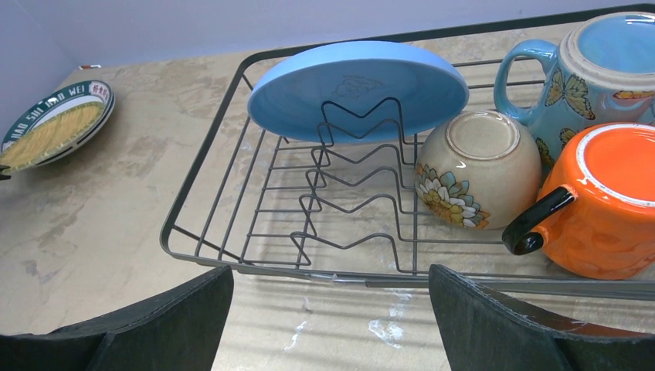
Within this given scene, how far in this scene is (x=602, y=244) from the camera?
0.738 feet

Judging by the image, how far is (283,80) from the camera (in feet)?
0.958

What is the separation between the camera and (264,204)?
1.320 feet

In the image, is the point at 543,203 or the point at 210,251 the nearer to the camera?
the point at 543,203

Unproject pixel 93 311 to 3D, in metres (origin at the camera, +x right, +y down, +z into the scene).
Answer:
(-0.268, 0.136, 0.370)

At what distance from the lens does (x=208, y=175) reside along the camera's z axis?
0.453 m

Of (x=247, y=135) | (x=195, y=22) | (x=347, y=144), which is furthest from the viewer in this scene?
(x=195, y=22)

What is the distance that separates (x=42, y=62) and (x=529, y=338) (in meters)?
0.964

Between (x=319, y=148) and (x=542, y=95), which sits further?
(x=319, y=148)

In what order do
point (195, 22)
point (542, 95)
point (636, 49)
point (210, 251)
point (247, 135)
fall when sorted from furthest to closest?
point (195, 22), point (247, 135), point (210, 251), point (542, 95), point (636, 49)

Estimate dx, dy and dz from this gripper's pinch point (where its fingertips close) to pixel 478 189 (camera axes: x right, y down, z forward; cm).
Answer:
(12.0, -3.6, 12.6)

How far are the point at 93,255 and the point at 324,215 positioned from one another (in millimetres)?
301

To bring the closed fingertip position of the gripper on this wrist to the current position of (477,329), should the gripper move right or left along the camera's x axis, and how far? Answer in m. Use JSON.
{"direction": "right", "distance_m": 0.044}

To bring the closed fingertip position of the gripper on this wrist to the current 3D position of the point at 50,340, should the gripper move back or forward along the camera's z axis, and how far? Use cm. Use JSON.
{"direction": "back", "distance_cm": 9.5}

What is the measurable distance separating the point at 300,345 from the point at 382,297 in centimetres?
8.5

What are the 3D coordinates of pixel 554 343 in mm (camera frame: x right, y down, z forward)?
(42, 29, 63)

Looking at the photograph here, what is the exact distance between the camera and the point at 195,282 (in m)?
0.114

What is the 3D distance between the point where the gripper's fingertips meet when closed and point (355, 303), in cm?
18.0

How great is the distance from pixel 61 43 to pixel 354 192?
2.559 feet

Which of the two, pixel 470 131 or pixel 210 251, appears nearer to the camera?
pixel 470 131

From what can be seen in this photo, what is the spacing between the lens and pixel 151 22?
63.1 centimetres

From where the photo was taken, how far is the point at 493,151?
10.64 inches

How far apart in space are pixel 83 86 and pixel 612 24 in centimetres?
78.2

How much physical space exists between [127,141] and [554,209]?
58.8 cm

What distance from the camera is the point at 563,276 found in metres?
0.282

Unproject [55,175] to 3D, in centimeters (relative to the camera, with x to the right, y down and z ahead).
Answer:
(-44.9, -2.2, 53.4)

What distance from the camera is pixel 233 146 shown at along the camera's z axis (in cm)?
47.5
